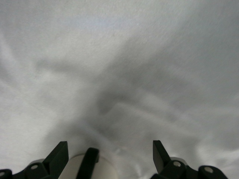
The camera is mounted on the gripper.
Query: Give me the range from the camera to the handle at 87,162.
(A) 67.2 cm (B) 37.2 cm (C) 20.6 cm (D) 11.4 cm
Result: C
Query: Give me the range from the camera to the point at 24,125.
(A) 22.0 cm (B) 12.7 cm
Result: A
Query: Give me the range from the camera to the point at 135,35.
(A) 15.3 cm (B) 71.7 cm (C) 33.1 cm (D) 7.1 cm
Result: A
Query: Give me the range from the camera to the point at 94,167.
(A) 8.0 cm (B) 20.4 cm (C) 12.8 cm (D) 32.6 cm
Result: B
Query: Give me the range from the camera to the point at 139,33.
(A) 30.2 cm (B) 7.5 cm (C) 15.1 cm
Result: C
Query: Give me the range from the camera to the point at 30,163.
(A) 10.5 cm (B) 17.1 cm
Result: A
